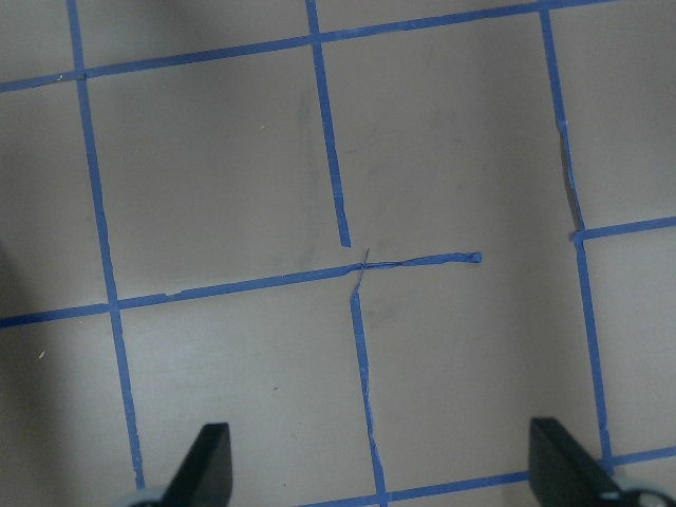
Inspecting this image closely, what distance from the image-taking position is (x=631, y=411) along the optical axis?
505 millimetres

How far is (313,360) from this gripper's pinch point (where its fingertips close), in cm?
34.8

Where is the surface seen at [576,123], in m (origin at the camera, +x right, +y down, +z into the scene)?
(0.244, -0.137, 0.505)

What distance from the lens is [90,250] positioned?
0.500m

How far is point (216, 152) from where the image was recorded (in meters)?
0.502

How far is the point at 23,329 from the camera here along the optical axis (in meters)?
0.499

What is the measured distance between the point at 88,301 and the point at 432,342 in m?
0.355

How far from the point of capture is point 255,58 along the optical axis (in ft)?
1.647

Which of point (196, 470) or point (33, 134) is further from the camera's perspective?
point (33, 134)

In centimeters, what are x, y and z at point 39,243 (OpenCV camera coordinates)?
(-30.6, -1.2, 49.9)

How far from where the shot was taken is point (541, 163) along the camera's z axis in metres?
0.505

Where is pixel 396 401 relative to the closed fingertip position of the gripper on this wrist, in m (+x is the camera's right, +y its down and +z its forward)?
(0.047, 0.093, 0.343)

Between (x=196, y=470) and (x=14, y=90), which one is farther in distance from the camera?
(x=14, y=90)

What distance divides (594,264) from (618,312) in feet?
0.182

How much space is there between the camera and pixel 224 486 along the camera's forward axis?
13.8 cm

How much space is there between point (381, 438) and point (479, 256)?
212 millimetres

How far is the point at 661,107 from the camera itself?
506mm

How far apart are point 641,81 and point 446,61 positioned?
8.04 inches

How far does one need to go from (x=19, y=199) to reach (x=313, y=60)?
1.089 ft

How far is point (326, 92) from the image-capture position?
50.3cm

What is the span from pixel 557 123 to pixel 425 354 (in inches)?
10.82

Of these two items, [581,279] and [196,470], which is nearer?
[196,470]

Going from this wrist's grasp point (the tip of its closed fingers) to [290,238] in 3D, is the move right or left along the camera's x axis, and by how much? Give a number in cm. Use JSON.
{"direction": "left", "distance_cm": 6.2}

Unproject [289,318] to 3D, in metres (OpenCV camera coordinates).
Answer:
(-0.051, 0.065, 0.502)

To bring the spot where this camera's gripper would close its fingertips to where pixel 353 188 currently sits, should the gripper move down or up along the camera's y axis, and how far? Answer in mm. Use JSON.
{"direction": "up", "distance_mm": 126}
